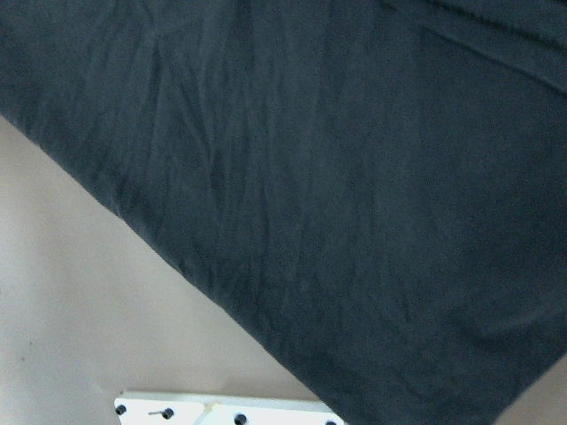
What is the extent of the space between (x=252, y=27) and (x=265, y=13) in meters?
0.013

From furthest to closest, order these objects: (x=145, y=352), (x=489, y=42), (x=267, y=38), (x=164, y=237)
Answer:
(x=145, y=352)
(x=164, y=237)
(x=267, y=38)
(x=489, y=42)

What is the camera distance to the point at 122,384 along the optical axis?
0.398m

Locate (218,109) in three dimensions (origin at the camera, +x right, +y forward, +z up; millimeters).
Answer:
(-47, 290, 72)

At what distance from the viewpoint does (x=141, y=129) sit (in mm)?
311

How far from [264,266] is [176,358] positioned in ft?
0.453

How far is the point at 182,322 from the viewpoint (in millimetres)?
346

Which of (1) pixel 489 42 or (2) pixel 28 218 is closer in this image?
(1) pixel 489 42

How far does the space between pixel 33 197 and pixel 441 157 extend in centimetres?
36.0

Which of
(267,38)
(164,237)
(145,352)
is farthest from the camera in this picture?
(145,352)

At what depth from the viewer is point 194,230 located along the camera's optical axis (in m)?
0.305

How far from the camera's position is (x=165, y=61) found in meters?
0.300

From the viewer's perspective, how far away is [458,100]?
0.805 ft

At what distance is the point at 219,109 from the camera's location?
0.950 feet

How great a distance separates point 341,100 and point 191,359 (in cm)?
24.8

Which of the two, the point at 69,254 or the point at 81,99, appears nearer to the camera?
the point at 81,99

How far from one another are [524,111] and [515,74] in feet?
0.071

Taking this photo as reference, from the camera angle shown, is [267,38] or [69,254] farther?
[69,254]

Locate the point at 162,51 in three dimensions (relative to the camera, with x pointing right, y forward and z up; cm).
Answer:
(-8.9, 30.0, 11.7)

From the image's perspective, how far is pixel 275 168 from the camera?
0.282m

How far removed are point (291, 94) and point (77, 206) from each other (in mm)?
221

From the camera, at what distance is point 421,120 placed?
25.2cm

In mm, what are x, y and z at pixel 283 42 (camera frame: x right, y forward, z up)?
(-1, 272, 112)
